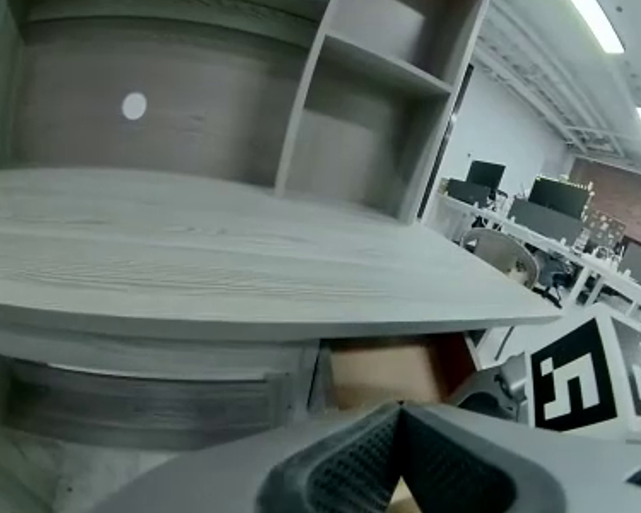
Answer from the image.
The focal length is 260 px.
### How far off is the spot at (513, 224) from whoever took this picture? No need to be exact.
About 2.0 meters

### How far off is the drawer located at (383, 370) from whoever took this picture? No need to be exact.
About 0.3 meters

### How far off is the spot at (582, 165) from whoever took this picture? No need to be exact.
About 2.9 meters

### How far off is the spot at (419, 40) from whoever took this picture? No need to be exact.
About 0.4 meters

